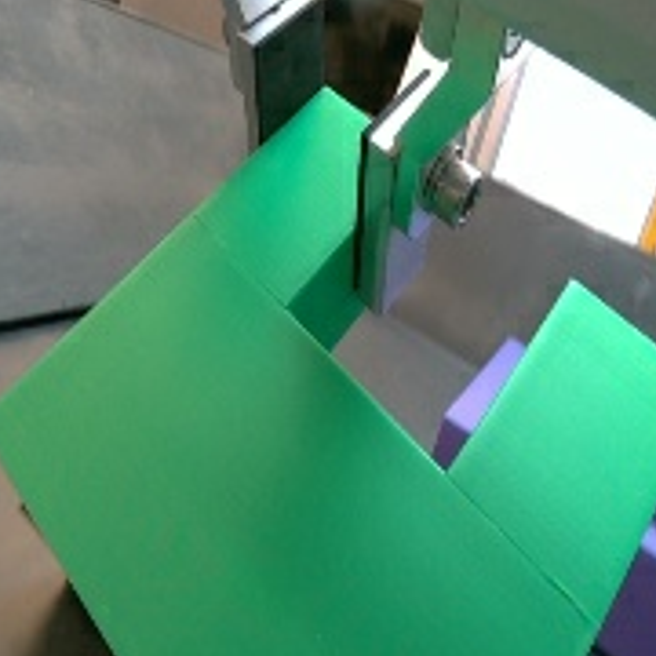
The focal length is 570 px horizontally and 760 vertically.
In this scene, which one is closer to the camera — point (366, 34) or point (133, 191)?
point (133, 191)

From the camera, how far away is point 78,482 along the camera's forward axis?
0.101m

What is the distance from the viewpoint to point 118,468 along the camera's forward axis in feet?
0.337

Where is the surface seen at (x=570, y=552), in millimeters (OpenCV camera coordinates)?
(41, 29, 97)

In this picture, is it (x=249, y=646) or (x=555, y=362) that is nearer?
(x=249, y=646)

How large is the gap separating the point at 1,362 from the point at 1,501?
98 mm

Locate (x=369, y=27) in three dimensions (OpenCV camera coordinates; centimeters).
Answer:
(15.9, -86.2, 219.2)

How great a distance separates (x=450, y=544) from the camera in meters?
0.097

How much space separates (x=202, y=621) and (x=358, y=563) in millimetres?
27

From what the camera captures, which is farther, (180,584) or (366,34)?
(366,34)

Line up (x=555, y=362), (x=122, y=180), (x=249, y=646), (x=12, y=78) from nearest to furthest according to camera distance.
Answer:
(x=249, y=646)
(x=555, y=362)
(x=12, y=78)
(x=122, y=180)

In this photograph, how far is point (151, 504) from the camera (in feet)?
0.328

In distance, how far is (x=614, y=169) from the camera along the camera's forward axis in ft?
2.148

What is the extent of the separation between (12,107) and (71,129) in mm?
44

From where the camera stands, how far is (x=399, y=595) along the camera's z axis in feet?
0.307

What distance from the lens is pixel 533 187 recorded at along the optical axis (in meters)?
0.693

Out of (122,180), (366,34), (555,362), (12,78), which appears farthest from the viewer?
(366,34)

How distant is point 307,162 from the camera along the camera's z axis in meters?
0.136

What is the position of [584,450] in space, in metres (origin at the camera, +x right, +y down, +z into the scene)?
(0.047, 0.017, 0.105)

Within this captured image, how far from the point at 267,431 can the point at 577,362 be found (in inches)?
2.41

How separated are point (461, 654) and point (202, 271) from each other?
2.96 inches

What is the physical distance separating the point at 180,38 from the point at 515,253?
1.258 ft

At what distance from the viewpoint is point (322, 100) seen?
0.146m
